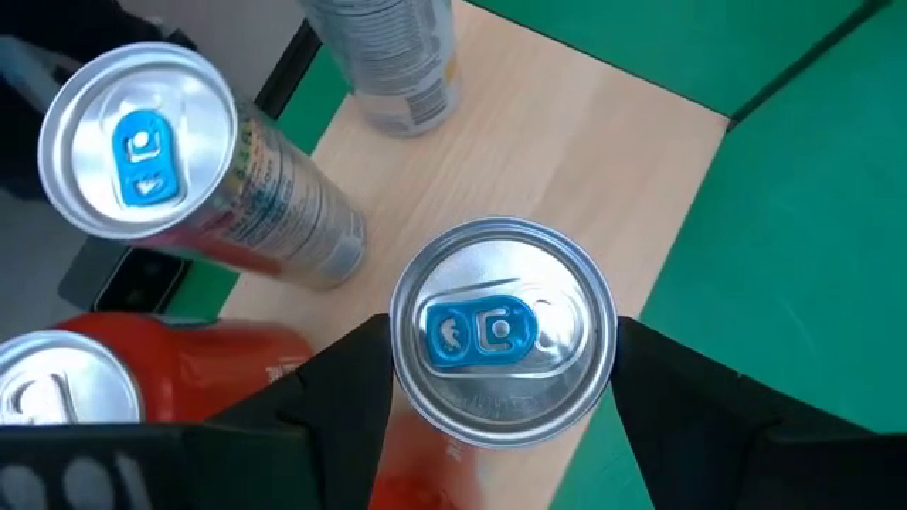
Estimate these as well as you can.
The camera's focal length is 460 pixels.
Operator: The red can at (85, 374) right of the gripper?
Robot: no
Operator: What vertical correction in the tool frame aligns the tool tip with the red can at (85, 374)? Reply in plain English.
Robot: The TCP, moving up or down in the tool frame to center on the red can at (85, 374), needs to go 0.013 metres down.
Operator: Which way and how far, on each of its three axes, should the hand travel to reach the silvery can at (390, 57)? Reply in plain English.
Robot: The move that takes the tool tip to the silvery can at (390, 57), in its own frame, is 0.036 metres left, 0.066 metres up and 0.101 metres forward.
